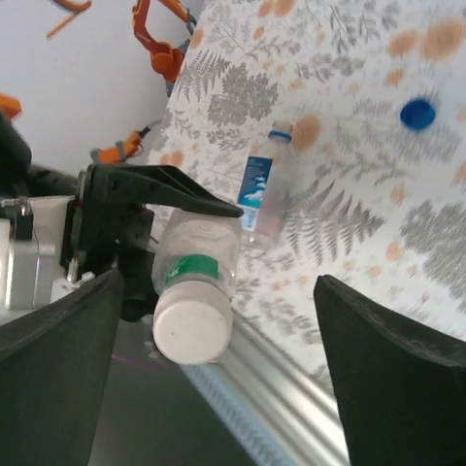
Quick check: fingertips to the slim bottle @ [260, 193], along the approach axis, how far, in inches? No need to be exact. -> ~10 inches
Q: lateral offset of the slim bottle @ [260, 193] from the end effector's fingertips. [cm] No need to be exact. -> 5 centimetres to the right
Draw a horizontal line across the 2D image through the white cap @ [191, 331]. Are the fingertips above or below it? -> above
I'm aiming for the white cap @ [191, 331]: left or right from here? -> left
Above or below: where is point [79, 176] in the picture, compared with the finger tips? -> above
